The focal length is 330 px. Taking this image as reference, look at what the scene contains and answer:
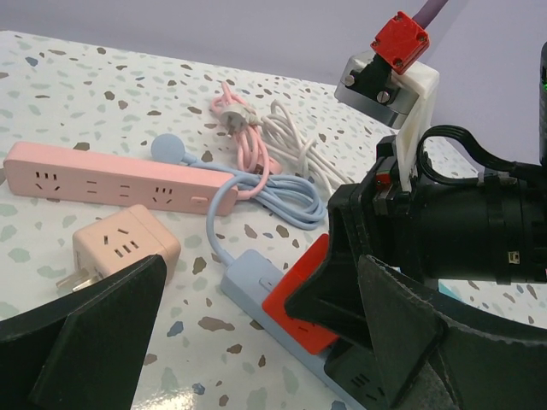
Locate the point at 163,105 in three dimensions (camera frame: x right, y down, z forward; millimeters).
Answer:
(-162, -144, 466)

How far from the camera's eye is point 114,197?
1.043 ft

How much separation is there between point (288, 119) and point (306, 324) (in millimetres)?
292

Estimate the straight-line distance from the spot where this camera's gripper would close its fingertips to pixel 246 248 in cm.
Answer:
20.6

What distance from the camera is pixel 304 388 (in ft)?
0.905

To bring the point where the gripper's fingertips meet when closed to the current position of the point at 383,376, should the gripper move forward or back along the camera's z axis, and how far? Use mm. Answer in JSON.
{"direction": "back", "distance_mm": 33}

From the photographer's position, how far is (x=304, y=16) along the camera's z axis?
0.635 m

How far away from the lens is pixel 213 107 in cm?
50.6

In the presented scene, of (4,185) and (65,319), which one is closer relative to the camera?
(65,319)

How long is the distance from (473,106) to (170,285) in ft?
2.594

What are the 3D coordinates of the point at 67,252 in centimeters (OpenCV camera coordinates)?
(-17.8, 3.8, 27.8)

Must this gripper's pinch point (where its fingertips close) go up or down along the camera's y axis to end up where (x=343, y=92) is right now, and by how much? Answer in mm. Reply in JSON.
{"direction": "up", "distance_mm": 83}

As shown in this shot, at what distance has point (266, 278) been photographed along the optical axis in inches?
11.83

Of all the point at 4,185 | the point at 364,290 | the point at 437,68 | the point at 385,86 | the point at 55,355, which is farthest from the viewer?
the point at 437,68

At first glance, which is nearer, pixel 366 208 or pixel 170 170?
pixel 366 208

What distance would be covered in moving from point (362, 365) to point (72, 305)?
207 millimetres

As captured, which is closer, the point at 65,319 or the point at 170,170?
the point at 65,319

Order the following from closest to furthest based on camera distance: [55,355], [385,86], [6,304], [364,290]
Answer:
[55,355] → [364,290] → [385,86] → [6,304]

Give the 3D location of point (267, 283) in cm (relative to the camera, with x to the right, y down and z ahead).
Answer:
(-1.0, 6.7, 29.8)

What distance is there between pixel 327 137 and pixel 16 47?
462 millimetres

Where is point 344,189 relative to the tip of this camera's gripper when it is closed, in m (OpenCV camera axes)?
(0.042, -0.034, 0.024)

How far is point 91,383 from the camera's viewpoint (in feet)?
0.290

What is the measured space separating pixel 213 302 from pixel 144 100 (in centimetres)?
31.1

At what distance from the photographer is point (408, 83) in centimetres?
15.4

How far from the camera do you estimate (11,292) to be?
0.797ft

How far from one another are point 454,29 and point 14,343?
992 mm

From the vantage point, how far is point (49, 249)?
0.274 m
